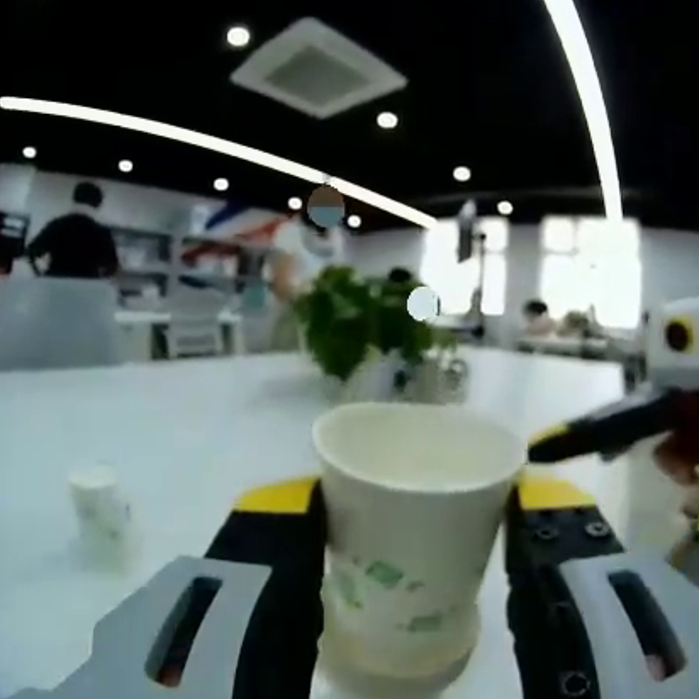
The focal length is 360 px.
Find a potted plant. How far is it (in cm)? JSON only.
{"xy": [362, 340], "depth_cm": 74.5}
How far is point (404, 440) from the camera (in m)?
0.11
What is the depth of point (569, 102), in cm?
259.2
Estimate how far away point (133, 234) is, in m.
3.81
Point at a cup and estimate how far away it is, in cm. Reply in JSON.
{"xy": [408, 447], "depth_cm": 11.0}
